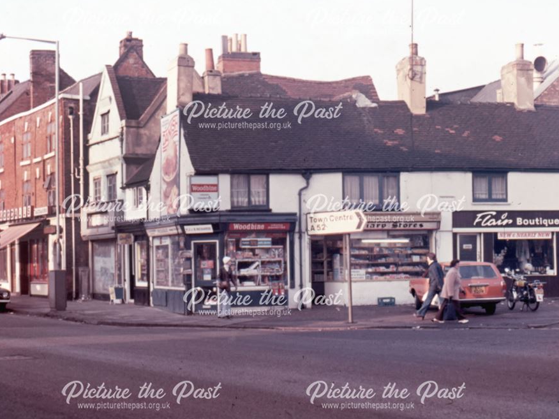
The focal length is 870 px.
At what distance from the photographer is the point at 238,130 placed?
3138 centimetres

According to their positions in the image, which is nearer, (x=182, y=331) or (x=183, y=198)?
(x=182, y=331)

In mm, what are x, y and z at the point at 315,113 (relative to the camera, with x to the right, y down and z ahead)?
(1359, -3633, 32808)

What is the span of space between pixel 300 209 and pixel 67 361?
1644 centimetres

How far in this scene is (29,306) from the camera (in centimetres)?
3579

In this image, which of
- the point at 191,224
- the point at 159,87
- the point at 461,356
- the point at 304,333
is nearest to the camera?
the point at 461,356

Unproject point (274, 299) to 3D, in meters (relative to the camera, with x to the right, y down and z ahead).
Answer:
(-0.16, 3.02, 29.21)

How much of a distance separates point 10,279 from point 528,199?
29051mm

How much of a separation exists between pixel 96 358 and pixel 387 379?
547 cm

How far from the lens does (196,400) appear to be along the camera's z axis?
10.8 m

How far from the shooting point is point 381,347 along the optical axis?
1662cm

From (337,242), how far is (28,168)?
2081cm

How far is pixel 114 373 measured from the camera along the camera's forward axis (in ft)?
42.7

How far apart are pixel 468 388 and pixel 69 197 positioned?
31307 millimetres

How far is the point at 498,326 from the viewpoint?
2151 centimetres

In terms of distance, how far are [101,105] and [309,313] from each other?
16390 millimetres

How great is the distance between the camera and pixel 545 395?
10811mm

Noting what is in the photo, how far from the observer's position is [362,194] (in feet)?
100

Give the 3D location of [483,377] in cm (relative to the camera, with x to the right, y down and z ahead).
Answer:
(286, 237, 1227)

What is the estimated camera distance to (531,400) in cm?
1049

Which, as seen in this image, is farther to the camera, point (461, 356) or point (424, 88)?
point (424, 88)

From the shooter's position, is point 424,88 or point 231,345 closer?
point 231,345

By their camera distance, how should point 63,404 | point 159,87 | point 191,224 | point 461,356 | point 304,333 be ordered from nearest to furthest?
point 63,404 → point 461,356 → point 304,333 → point 191,224 → point 159,87
